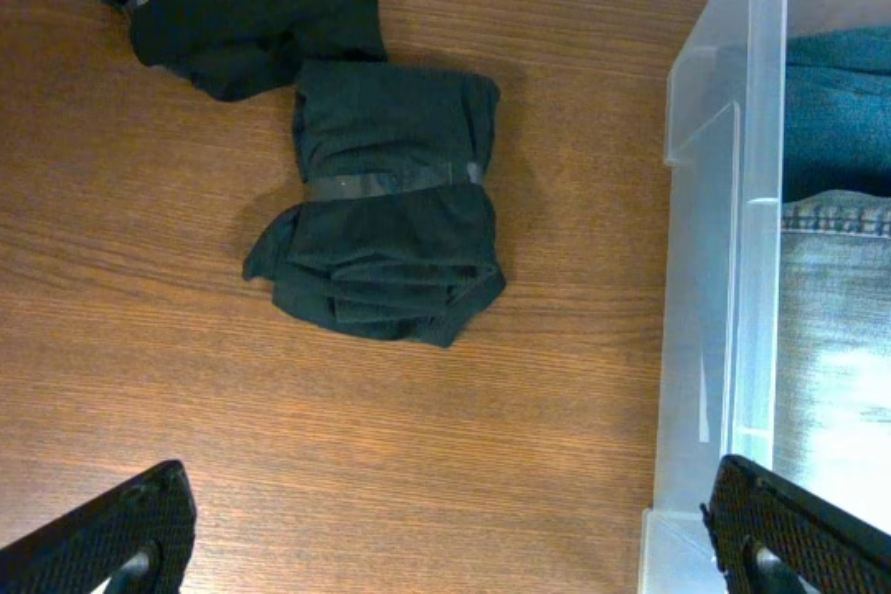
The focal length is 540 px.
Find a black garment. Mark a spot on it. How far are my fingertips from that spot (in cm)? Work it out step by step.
Where the fingertips would meet: pixel (451, 488), depth: about 9.5 cm
Black garment: pixel (236, 43), depth: about 29.3 cm
Forward = object depth - fingertip depth = 29.3 - 9.5 = 19.8 cm
Right of the fingertips: about -12.1 cm
Down from the fingertips: about -17.4 cm
Total distance = sqrt(forward^2 + right^2 + down^2) = sqrt(19.8^2 + (-12.1)^2 + (-17.4)^2) = 29.0 cm
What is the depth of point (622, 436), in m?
0.315
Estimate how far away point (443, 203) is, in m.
0.284
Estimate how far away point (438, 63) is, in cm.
33.8
